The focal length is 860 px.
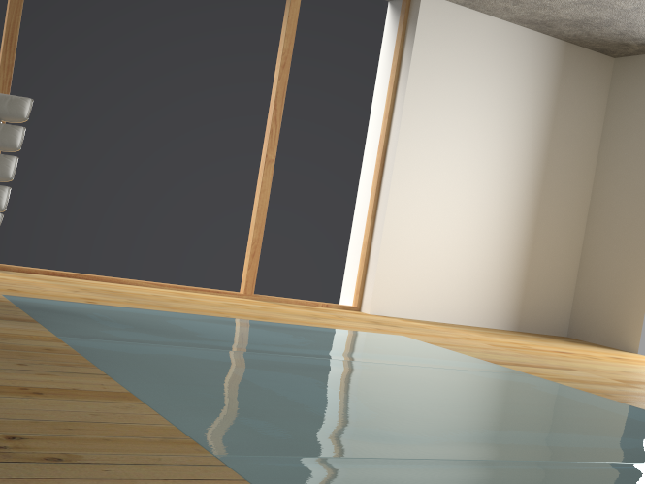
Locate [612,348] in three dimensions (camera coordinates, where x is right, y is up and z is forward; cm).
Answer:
(235, -87, 713)

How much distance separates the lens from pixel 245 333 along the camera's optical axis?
414 cm

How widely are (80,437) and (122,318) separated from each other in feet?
6.94

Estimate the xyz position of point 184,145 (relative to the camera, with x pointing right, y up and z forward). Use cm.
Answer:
(-94, 65, 581)

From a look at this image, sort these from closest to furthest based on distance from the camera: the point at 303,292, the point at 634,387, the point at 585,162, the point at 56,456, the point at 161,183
the point at 56,456, the point at 634,387, the point at 161,183, the point at 303,292, the point at 585,162

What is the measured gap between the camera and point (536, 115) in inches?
284

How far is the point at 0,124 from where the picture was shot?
408 cm

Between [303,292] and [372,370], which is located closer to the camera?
[372,370]

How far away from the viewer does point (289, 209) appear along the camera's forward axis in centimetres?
627

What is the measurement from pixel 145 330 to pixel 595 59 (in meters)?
5.28

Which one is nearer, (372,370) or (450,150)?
(372,370)

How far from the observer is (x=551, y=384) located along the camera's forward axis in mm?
4140

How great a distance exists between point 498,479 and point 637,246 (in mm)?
5484

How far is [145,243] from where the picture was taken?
573 centimetres

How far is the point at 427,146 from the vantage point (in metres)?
6.67

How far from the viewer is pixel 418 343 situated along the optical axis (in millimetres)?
4986

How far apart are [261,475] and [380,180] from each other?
16.3 feet

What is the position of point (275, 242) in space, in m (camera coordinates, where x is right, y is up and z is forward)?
(-0.34, -0.01, 6.24)

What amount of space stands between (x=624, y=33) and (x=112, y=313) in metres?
4.77

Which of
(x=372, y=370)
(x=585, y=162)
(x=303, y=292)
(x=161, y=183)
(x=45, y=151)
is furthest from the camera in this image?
(x=585, y=162)

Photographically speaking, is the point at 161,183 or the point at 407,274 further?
the point at 407,274

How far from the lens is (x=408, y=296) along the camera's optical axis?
671cm

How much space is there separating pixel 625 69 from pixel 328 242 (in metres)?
3.10
